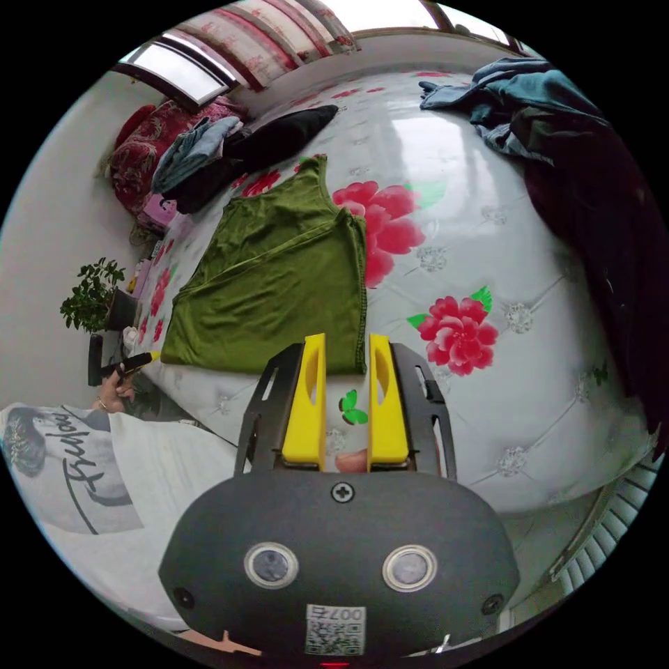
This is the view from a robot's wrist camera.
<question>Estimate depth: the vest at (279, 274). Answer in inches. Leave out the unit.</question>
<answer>14.5</answer>
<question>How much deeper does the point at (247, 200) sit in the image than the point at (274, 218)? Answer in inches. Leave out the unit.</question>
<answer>4.2</answer>
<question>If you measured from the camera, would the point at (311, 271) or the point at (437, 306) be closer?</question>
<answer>point at (437, 306)</answer>
